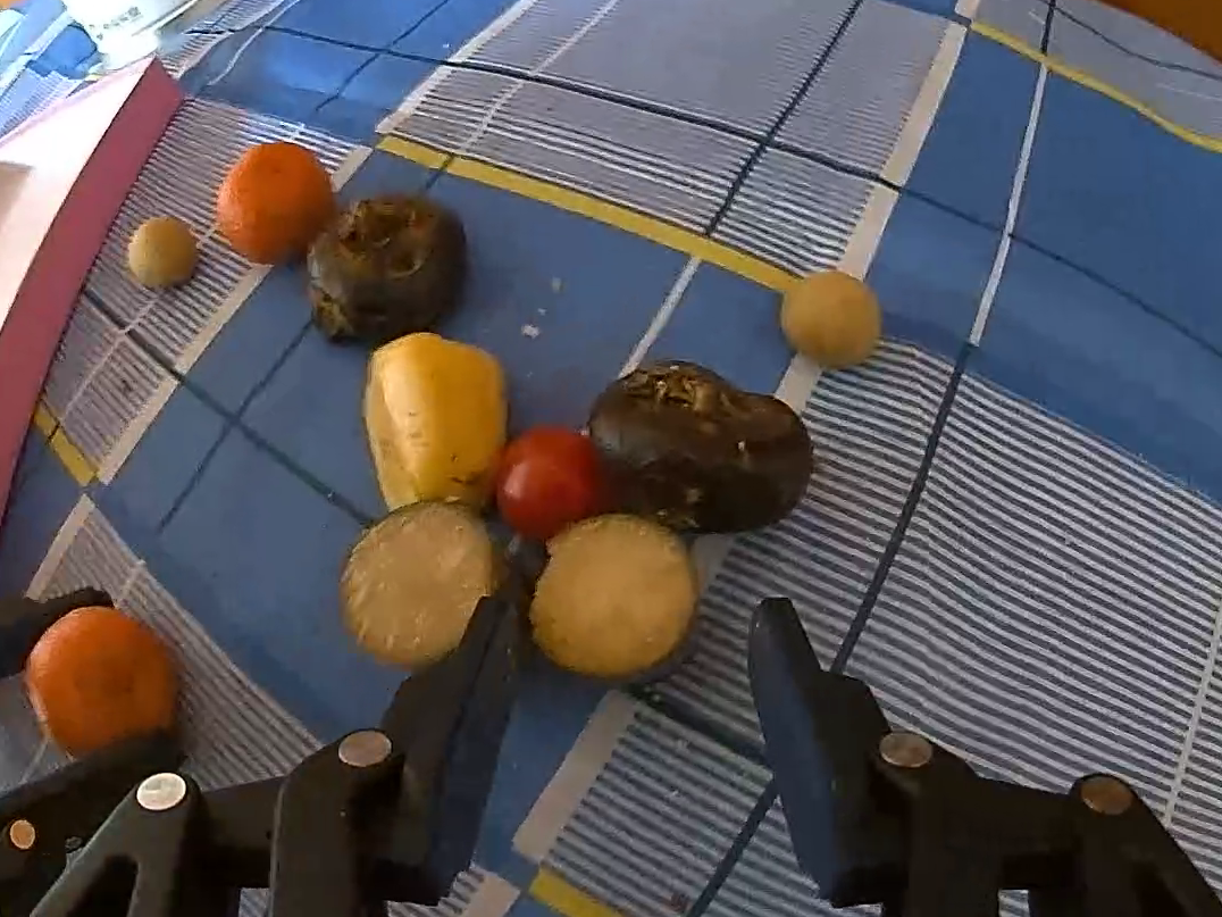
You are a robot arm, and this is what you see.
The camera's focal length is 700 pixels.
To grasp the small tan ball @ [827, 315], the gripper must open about 2.4 cm.
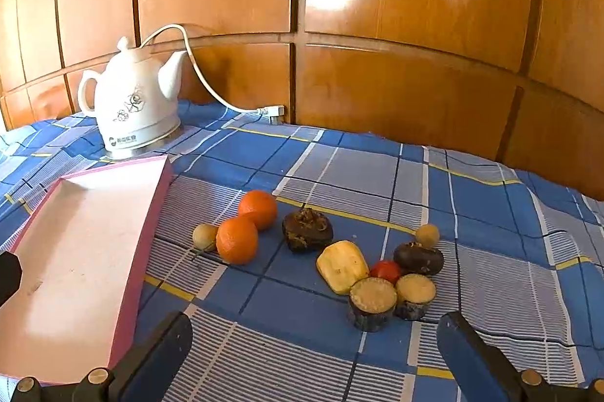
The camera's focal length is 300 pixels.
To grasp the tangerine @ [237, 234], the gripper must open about 3.6 cm.
